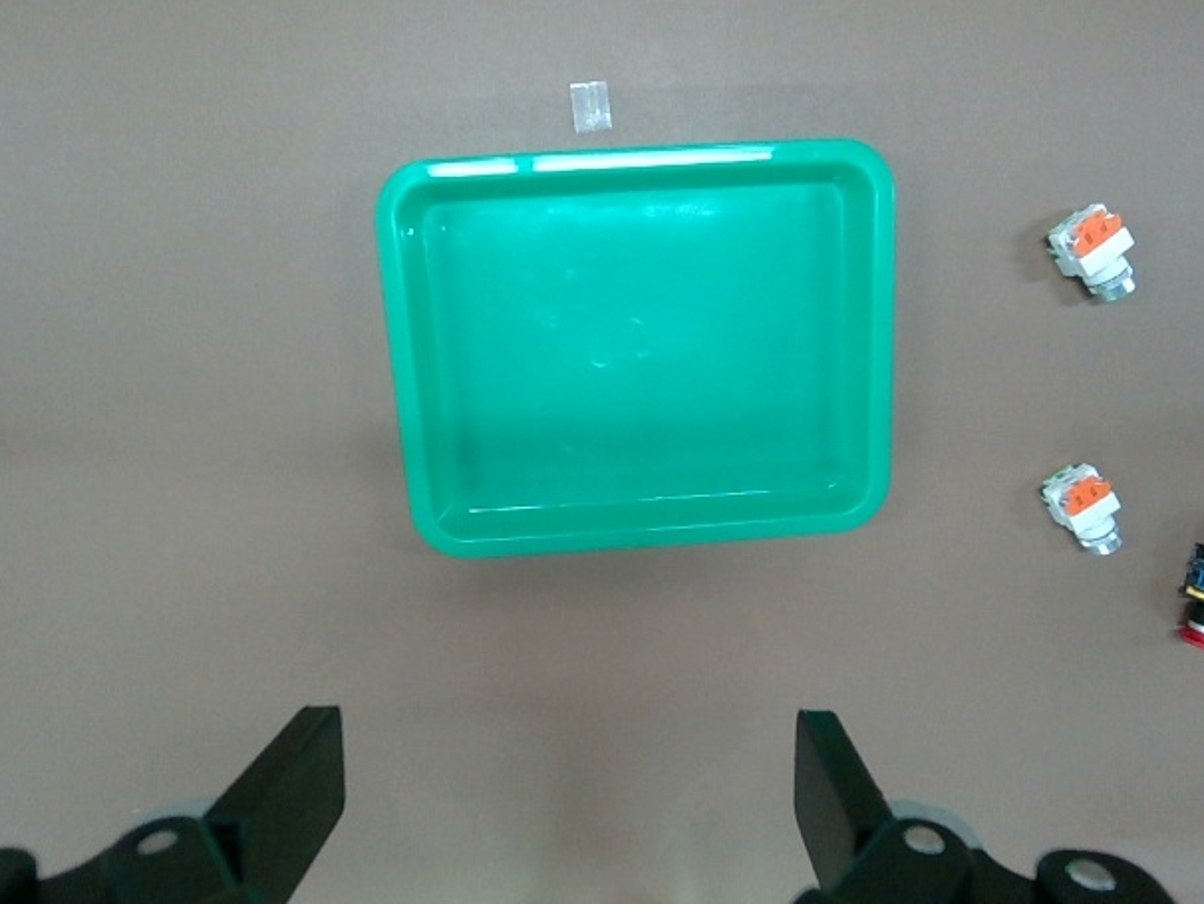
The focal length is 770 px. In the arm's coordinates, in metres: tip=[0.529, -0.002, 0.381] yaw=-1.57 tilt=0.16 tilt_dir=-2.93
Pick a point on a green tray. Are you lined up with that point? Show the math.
Green tray: at (406, 348)
Going straight down, the gripper lands at: (585, 390)
Offset right in the image ≈ -0.114 m
Offset up in the image ≈ 0.036 m
Image right, in the arm's axes = (cos(yaw), sin(yaw)) = (cos(-1.57), sin(-1.57)) = (0.001, -1.000)
Image up, in the arm's axes = (-sin(yaw), cos(yaw)) = (1.000, 0.001)
Move = offset right × image right + offset up × image up = -0.114 × (0.001, -1.000) + 0.036 × (1.000, 0.001) = (0.036, 0.114) m
Goal = tip + move = (0.529, -0.002) + (0.036, 0.114) = (0.565, 0.112) m
Distance to move = √(0.036² + 0.114²) = 0.120 m
Lined up (within 0.02 m)? 0.120 ≥ 0.02, so no
